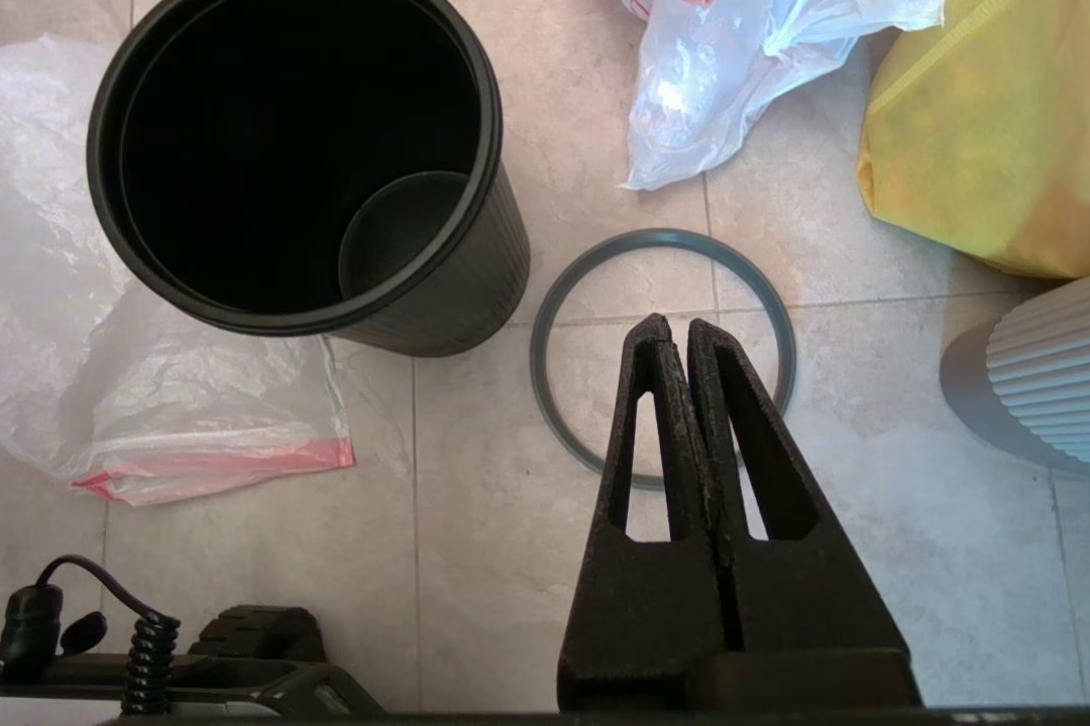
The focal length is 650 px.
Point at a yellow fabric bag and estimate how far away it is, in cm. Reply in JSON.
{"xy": [1055, 157], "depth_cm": 45.8}
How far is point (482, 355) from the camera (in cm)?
64.6
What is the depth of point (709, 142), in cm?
61.4
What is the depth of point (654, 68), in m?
0.59
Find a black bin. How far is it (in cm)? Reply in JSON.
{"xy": [305, 205], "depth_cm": 58.5}
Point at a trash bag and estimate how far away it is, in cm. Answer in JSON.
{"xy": [161, 409], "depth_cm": 57.5}
